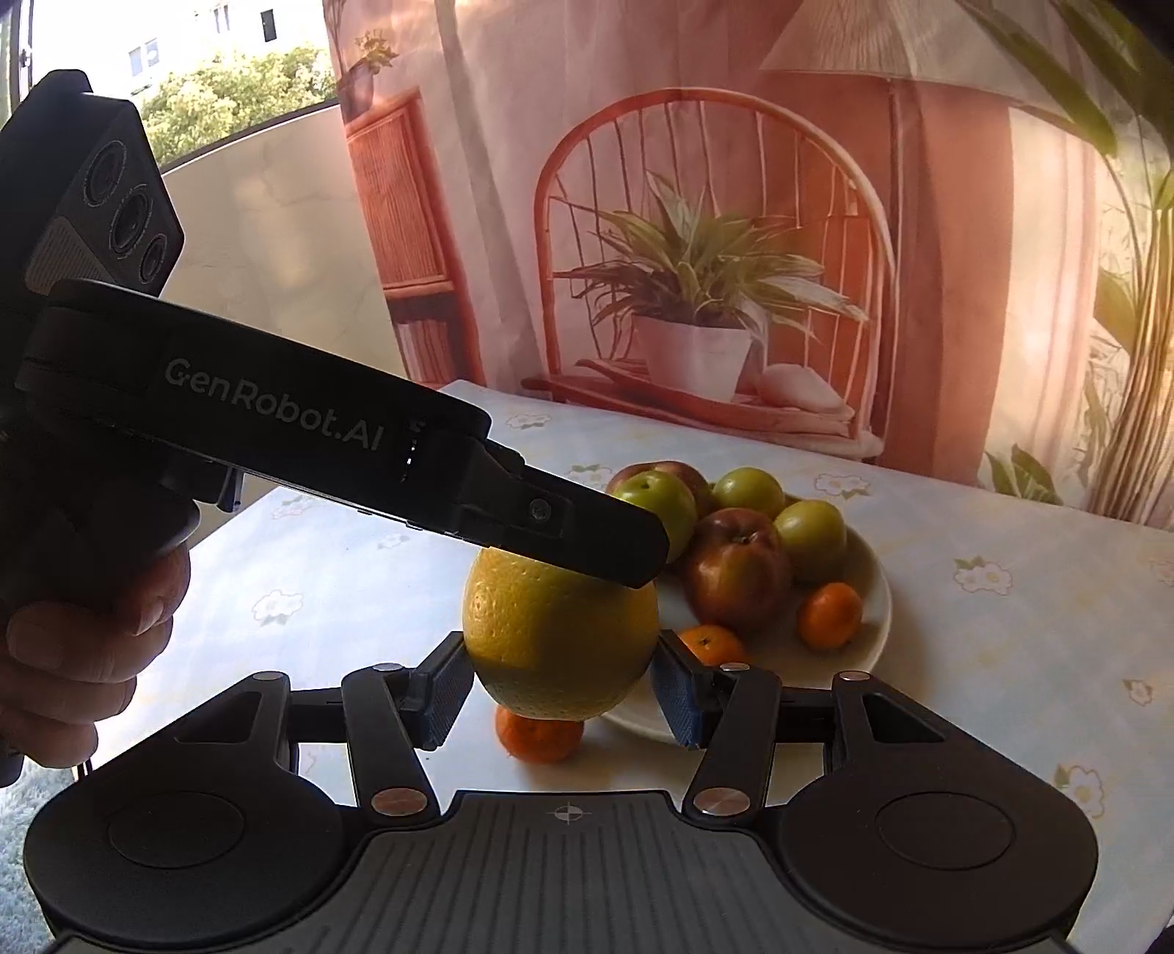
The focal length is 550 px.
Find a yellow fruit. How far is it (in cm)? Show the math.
Pixel: (560, 643)
Endpoints: (463, 623), (647, 663)
Apparent size = sqrt((647 - 463)**2 + (663 - 623)**2) = 188 px
Physical size ~ 4.2 cm
Distance from the camera = focal length * physical size / apparent size = 550 * 4.2 / 188 = 12.3 cm
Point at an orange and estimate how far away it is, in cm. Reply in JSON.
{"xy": [829, 614], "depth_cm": 24.1}
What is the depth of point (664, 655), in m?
0.115
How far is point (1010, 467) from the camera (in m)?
0.408
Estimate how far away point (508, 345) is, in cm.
71.2
